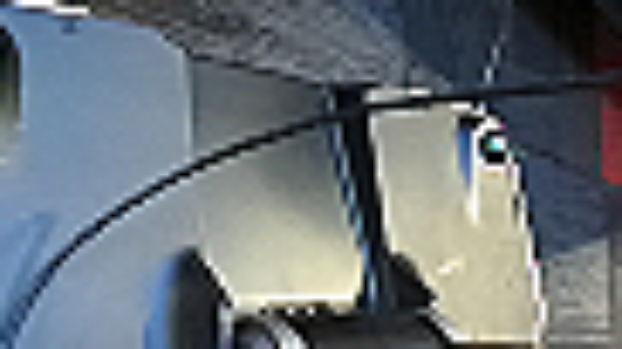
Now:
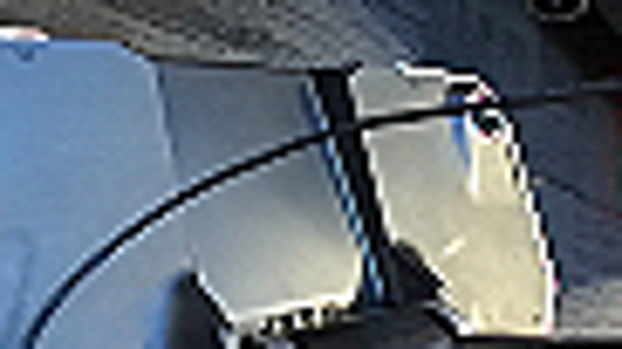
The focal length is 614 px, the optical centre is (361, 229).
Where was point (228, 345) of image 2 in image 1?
[224, 320]
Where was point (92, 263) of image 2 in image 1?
[103, 222]
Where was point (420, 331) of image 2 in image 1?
[412, 331]
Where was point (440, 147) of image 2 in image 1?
[446, 168]
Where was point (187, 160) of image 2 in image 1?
[205, 148]
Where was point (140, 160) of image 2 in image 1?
[161, 139]
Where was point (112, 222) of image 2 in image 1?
[129, 191]
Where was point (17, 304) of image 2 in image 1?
[29, 253]
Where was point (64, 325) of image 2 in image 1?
[71, 278]
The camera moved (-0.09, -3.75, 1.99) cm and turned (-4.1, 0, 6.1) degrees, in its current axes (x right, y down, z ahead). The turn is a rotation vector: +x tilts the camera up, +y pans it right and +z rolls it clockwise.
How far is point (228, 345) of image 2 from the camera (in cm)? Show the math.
In image 1: (224, 320)
Lens distortion: small
With the camera's turn undone = (224, 320) rotated by (4.1, 0, -6.1) degrees = (233, 289)
Parallax in y = 289 − 345 = -56 px
Pixels from centre = 289 − 229 = 60 px
Depth = (focal length × move down − pixels from centre × move ahead) / parallax = (614 × (-3.75) − 60 × 1.99) / (-56) = (-2302.5 − 119.4) / (-56) = -2421.9 / (-56) = 43.2 cm
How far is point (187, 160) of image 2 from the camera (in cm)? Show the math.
In image 1: (205, 148)
Lens distortion: small
With the camera's turn undone = (205, 148) rotated by (4.1, 0, -6.1) degrees = (193, 120)
Parallax in y = 120 − 160 = -40 px
Pixels from centre = 120 − 229 = -109 px
Depth = (focal length × move down − pixels from centre × move ahead) / parallax = (614 × (-3.75) − (-109) × 1.99) / (-40) = (-2302.5 − (-216.91)) / (-40) = -2085.59 / (-40) = 52.1 cm
